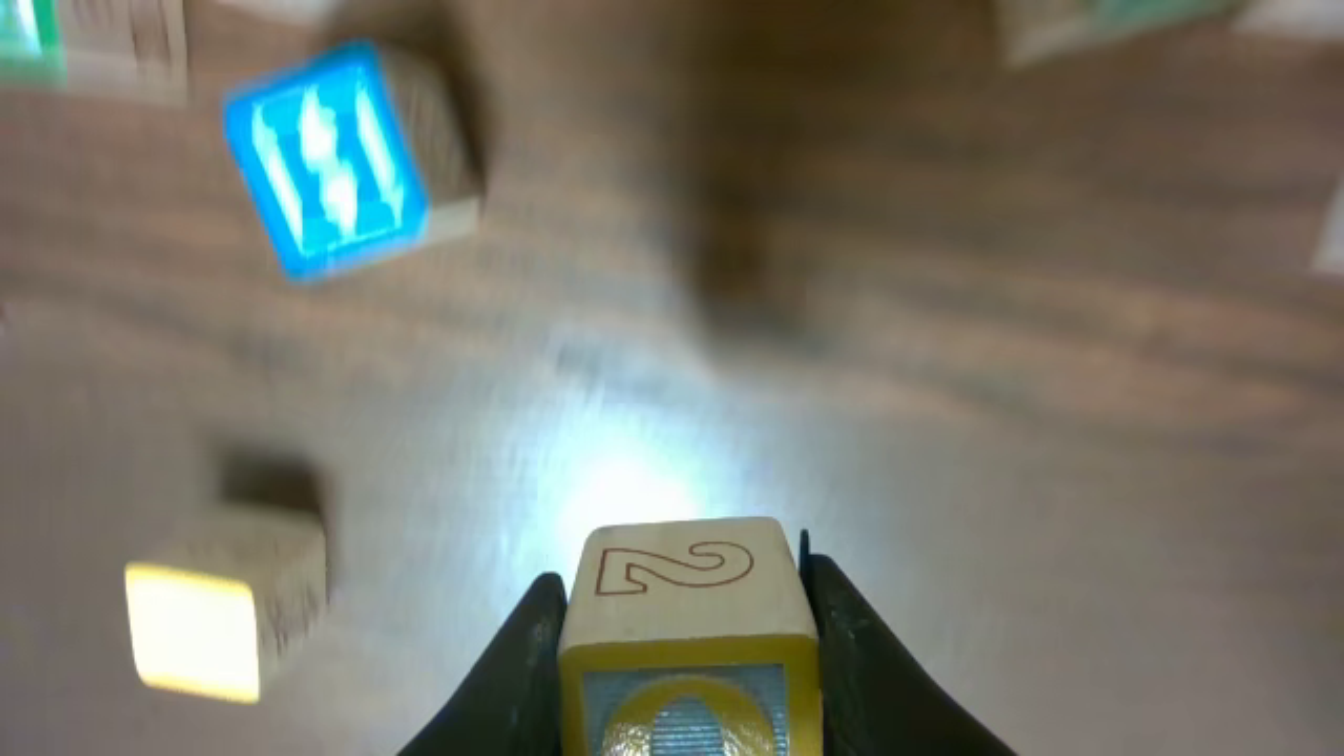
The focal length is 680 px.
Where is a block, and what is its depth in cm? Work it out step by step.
Pixel: (687, 637)
Opposite edges: (561, 637), (815, 637)
Span in the image = 815 − 561 = 254 px
Actual span ≈ 2.8 cm
Distance from the camera = focal length × actual span ÷ span in the image = 680 × 2.8 ÷ 254 = 7.5 cm
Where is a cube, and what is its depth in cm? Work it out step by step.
Pixel: (347, 145)
Opposite edges: (251, 191), (456, 123)
Span in the image = √((456 − 251)² + (191 − 123)²) = 216 px
Actual span ≈ 4.1 cm
Distance from the camera = focal length × actual span ÷ span in the image = 680 × 4.1 ÷ 216 = 12.9 cm
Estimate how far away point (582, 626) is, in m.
0.077
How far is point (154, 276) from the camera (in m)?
0.161
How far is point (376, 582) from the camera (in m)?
0.182
